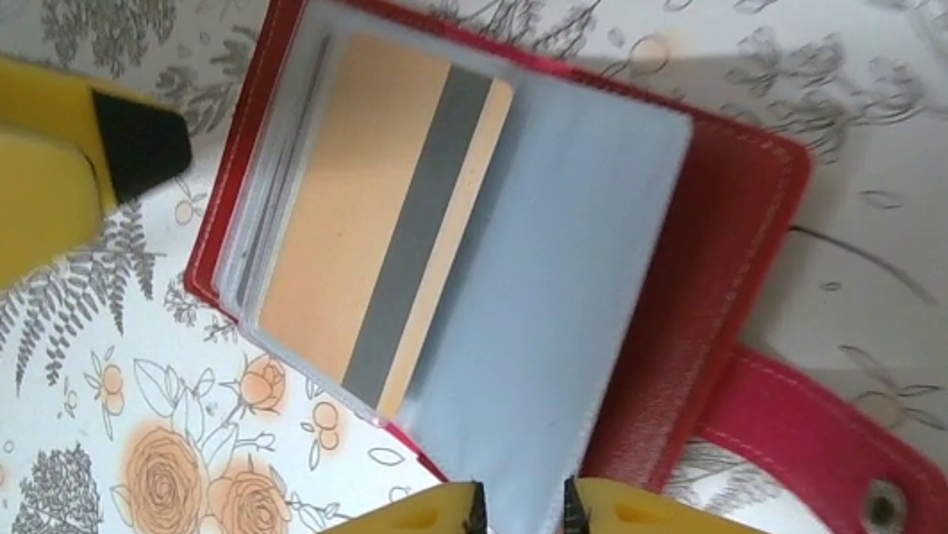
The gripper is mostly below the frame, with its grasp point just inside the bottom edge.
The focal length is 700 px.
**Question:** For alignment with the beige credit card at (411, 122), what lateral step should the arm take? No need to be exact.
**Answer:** I'd say 0.03 m left.

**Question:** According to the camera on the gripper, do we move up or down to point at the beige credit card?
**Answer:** It's up.

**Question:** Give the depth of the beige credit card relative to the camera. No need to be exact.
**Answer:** 0.17 m, roughly.

